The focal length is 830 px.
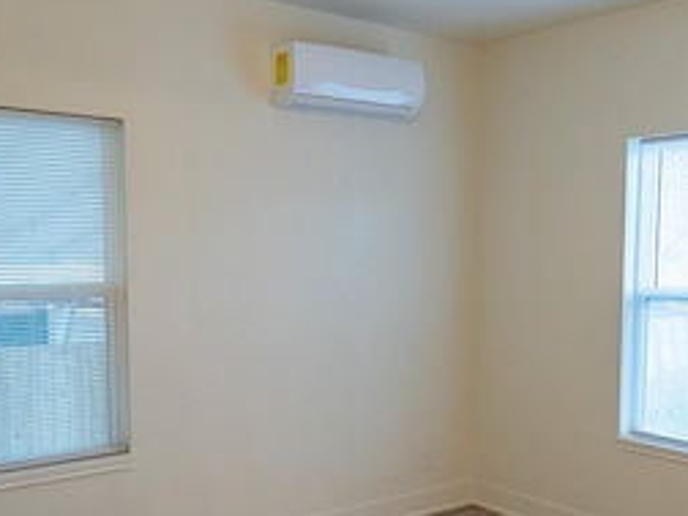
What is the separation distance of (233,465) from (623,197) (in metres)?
2.21

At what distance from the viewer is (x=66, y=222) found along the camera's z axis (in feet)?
11.3

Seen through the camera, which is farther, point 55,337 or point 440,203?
point 440,203

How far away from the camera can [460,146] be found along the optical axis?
461 cm

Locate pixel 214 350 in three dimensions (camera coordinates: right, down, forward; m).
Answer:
(-0.57, 0.43, 3.75)

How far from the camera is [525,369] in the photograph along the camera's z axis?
4.39 metres

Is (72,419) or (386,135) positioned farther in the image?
(386,135)

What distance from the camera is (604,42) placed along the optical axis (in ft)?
13.0

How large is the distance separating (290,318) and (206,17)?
54.2 inches

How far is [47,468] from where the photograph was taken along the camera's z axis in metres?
3.34

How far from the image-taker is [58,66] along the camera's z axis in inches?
132

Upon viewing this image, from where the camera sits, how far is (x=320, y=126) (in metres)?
4.07

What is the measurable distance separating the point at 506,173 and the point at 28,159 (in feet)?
7.86

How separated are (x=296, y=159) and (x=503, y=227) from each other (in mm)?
1252

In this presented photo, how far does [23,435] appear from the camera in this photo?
11.0ft

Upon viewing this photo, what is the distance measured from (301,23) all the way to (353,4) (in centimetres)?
26

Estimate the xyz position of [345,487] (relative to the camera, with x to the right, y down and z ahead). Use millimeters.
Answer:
(13, 1184, 4175)

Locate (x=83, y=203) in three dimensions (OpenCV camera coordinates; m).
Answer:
(-1.05, -0.21, 3.49)

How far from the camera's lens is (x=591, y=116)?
4.02m

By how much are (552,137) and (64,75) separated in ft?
7.57
